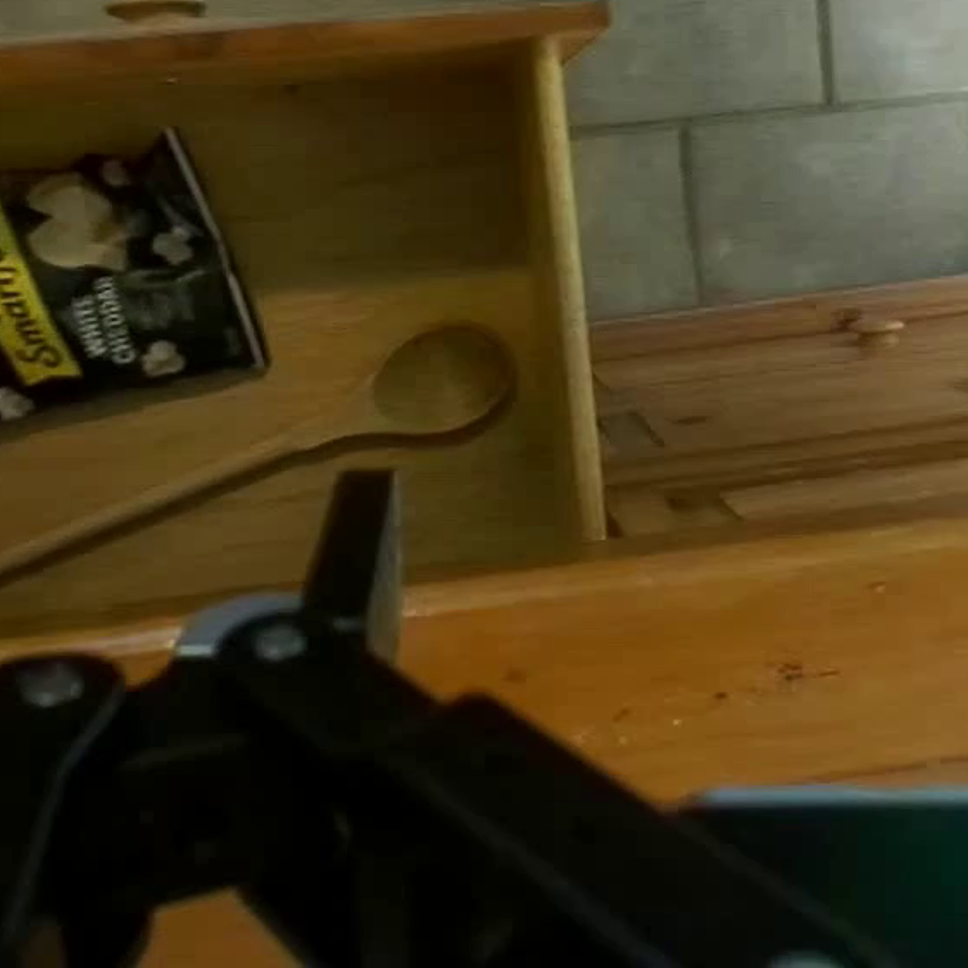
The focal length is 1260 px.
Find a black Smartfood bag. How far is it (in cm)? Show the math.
Location: (57, 297)
Edge pixels: (36, 172), (78, 399)
Apparent span = √((78 - 36)² + (399 - 172)²) = 231 px
Actual span ≈ 11.0 cm
Distance = focal length · actual span / apparent span = 1260 · 11.0 / 231 = 60.0 cm
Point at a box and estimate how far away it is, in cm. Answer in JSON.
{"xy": [371, 128], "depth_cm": 63.1}
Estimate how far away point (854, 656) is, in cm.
42.6
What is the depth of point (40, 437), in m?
0.635
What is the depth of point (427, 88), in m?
0.632
